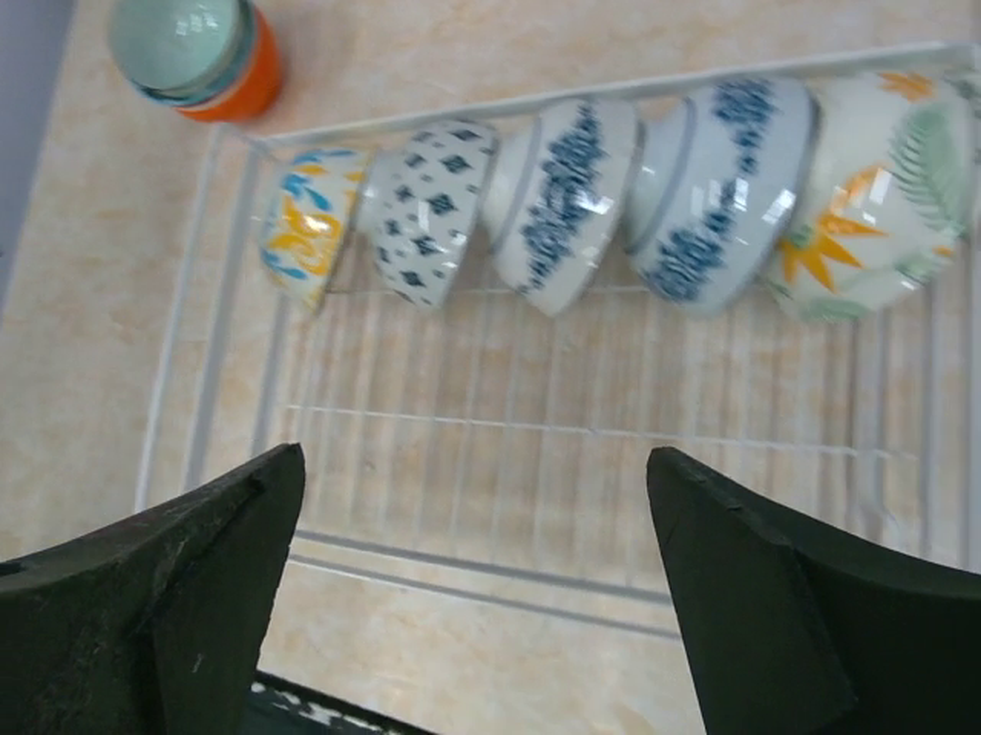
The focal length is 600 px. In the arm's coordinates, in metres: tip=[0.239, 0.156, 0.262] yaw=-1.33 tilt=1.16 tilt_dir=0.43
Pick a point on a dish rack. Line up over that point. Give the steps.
Dish rack: at (479, 435)
Going straight down, the gripper lands at: (642, 494)
Gap right in the image ≈ -0.109 m
Gap up in the image ≈ 0.042 m
Image right, in the arm's axes = (cos(yaw), sin(yaw)) = (cos(-1.33), sin(-1.33)) = (0.238, -0.971)
Image up, in the arm's axes = (-sin(yaw), cos(yaw)) = (0.971, 0.238)
Move = gap right · image right + gap up · image up = -0.109 · (0.238, -0.971) + 0.042 · (0.971, 0.238) = (0.015, 0.116) m
Goal = tip + move = (0.239, 0.156) + (0.015, 0.116) = (0.254, 0.272) m
Distance to move = √(0.015² + 0.116²) = 0.117 m
Lined up to begin with (within 0.02 m)? 0.117 ≥ 0.02, so no
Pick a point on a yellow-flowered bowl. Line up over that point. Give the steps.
Yellow-flowered bowl: at (311, 207)
Going straight down, the gripper lands at: (642, 494)
Gap right in the image ≈ -0.149 m
Gap up in the image ≈ 0.154 m
Image right, in the arm's axes = (cos(yaw), sin(yaw)) = (cos(-1.33), sin(-1.33)) = (0.238, -0.971)
Image up, in the arm's axes = (-sin(yaw), cos(yaw)) = (0.971, 0.238)
Move = gap right · image right + gap up · image up = -0.149 · (0.238, -0.971) + 0.154 · (0.971, 0.238) = (0.114, 0.181) m
Goal = tip + move = (0.239, 0.156) + (0.114, 0.181) = (0.353, 0.337) m
Distance to move = √(0.114² + 0.181²) = 0.214 m
Lined up to begin with (within 0.02 m)? 0.214 ≥ 0.02, so no
